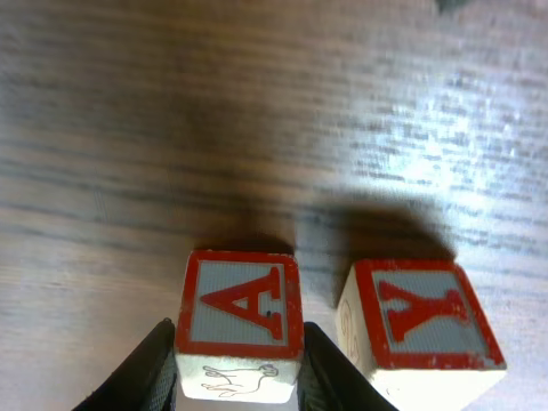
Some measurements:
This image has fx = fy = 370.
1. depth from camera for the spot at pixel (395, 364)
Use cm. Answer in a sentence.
The distance from the camera to the spot at pixel (395, 364) is 8.6 centimetres.
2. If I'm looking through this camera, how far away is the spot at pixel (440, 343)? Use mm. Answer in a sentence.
Along the camera's viewing axis, the spot at pixel (440, 343) is 90 millimetres out.
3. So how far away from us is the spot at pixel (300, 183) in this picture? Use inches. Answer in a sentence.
The camera is separated from the spot at pixel (300, 183) by 3.4 inches.
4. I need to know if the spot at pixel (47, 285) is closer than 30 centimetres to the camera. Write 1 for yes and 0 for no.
1
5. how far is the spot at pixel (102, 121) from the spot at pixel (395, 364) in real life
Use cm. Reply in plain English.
Straight-line distance, the spot at pixel (395, 364) to the spot at pixel (102, 121): 8.2 centimetres.
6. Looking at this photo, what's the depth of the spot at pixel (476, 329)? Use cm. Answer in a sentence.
The estimated depth of the spot at pixel (476, 329) from the camera is 9.3 centimetres.
